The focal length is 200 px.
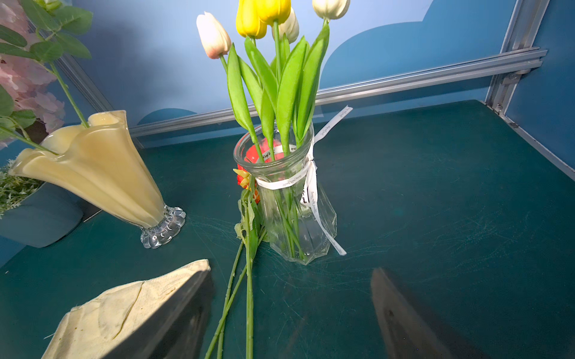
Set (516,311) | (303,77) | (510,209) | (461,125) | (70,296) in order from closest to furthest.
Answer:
1. (303,77)
2. (516,311)
3. (510,209)
4. (70,296)
5. (461,125)

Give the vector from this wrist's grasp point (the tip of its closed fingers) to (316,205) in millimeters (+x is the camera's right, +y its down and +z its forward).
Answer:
(34, -10, 150)

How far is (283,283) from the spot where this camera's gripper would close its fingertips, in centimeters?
22.8

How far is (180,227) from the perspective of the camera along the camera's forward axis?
429 millimetres

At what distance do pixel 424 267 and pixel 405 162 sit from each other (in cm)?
20.4

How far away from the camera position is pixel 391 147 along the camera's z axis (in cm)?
45.1

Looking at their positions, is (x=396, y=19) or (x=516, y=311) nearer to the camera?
(x=516, y=311)

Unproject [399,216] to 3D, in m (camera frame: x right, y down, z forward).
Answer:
(0.181, 0.071, 0.327)

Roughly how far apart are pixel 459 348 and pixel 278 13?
36.8 cm

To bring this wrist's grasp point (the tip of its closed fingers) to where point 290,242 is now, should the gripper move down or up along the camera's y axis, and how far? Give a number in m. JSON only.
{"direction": "down", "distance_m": 0.045}

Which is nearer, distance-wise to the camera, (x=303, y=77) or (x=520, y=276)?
(x=303, y=77)

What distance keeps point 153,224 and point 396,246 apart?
17.21 inches

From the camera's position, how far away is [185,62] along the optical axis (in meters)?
0.59

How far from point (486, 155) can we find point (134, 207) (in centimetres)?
64.3

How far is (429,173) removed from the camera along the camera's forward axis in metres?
0.38

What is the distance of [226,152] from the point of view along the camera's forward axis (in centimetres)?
62.6

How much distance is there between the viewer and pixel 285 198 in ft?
0.80

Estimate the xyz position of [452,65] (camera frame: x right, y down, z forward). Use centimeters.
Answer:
(37.4, -22.1, 45.6)

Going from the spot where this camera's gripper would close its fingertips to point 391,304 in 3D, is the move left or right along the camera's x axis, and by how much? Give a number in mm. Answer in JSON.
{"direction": "right", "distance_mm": 37}

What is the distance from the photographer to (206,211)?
0.45 metres

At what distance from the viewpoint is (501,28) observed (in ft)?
1.42

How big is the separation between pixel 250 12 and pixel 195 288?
249 mm

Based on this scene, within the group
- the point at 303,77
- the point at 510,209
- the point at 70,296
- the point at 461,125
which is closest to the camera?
the point at 303,77

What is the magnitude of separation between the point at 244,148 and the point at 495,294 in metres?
0.33

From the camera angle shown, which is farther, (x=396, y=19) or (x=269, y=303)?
(x=396, y=19)

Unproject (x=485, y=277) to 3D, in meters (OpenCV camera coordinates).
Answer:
(0.239, 0.123, 0.243)

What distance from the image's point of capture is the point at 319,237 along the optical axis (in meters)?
0.28
